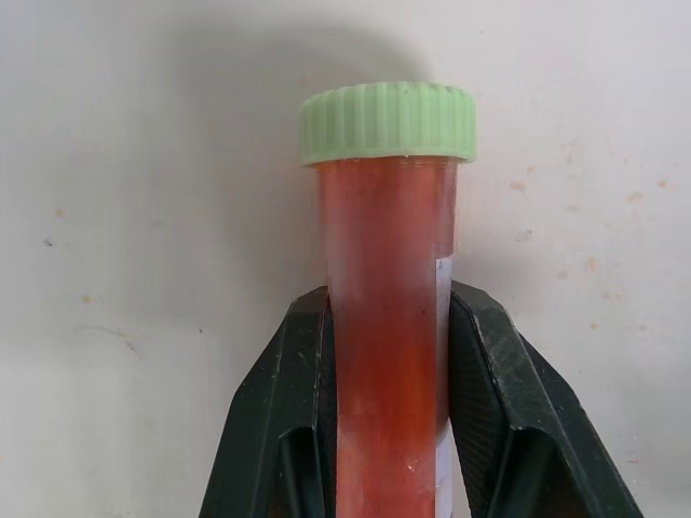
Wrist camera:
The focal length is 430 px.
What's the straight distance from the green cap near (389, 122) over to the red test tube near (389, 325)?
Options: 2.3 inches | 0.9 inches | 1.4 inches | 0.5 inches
1.4 inches
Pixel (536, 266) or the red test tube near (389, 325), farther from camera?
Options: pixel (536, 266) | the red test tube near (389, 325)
pixel (536, 266)
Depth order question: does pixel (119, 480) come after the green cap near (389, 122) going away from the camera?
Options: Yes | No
Yes
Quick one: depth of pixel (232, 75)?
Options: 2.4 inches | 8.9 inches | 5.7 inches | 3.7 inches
3.7 inches
